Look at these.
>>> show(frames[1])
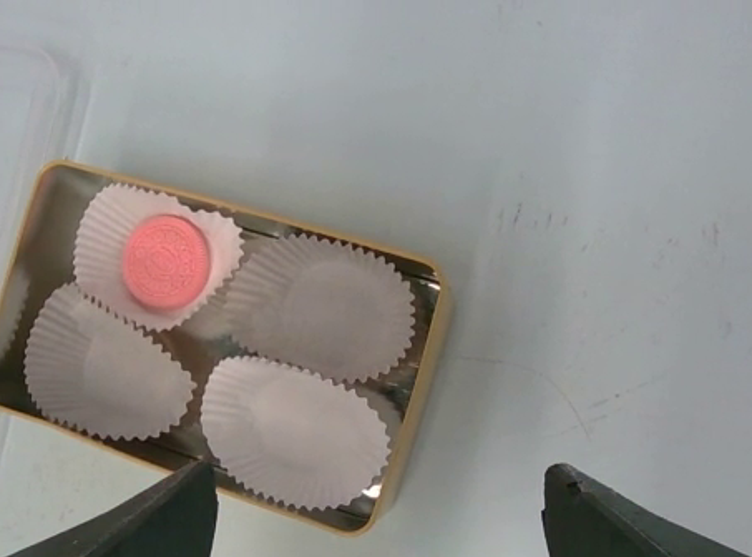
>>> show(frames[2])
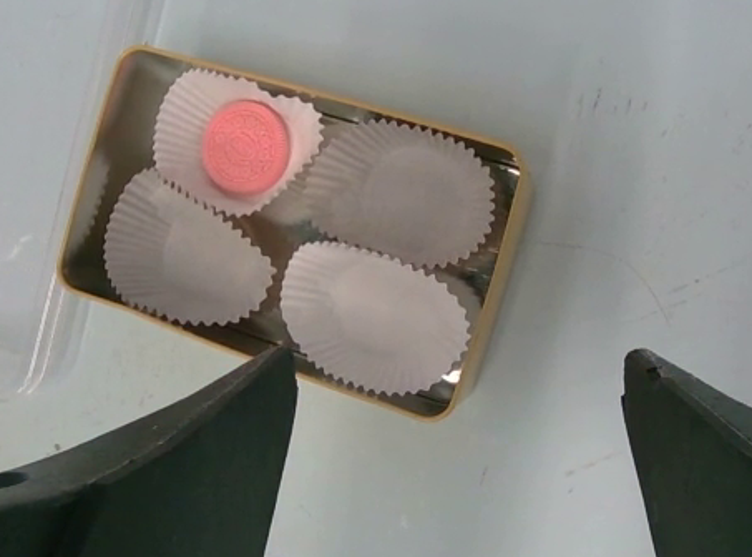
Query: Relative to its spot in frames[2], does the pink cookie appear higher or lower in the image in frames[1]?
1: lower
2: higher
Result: 1: lower
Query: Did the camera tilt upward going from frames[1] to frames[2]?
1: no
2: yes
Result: 1: no
